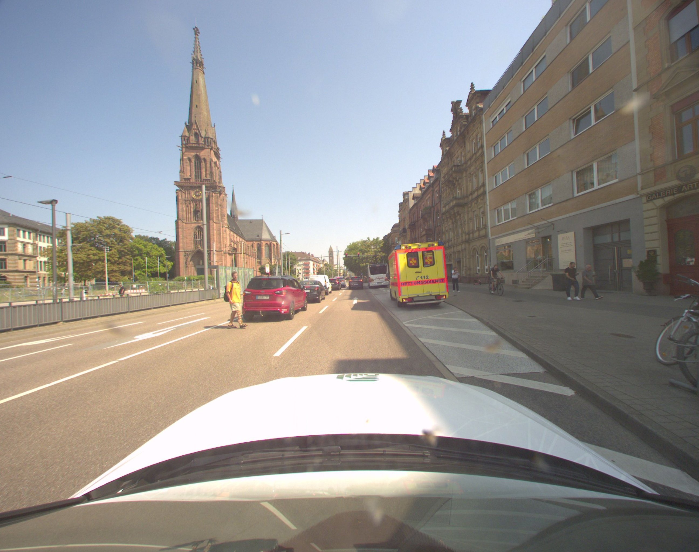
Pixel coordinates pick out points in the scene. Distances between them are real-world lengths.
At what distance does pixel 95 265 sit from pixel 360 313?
251 feet

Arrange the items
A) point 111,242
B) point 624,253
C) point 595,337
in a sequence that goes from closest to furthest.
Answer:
1. point 595,337
2. point 624,253
3. point 111,242

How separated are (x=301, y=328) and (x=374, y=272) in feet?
82.9

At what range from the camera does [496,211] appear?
24264 mm

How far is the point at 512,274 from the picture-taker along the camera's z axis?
21973 millimetres

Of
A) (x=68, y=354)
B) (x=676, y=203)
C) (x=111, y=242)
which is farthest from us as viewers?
(x=111, y=242)

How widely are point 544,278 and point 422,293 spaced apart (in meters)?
11.3

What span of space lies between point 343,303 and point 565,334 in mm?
11179

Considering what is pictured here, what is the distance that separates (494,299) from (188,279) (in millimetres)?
77787

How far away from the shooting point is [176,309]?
1577 centimetres

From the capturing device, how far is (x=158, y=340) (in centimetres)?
662

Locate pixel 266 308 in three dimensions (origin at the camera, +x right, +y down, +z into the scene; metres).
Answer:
(-2.97, 1.14, 8.79)

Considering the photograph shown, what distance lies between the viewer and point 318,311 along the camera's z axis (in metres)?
11.6

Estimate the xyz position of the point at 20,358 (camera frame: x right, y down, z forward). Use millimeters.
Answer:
(-7208, 1794, 5653)

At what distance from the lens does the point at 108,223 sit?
211 ft

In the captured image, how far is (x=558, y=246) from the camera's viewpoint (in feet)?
55.6

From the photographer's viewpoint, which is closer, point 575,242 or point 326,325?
point 326,325

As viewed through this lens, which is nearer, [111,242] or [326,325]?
[326,325]

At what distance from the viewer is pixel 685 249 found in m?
10.7

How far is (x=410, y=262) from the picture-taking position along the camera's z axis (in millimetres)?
11154

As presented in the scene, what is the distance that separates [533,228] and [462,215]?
469 inches

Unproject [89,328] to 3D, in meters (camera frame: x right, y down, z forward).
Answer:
(-9.96, 2.02, 9.84)

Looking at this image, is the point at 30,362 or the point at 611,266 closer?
the point at 30,362
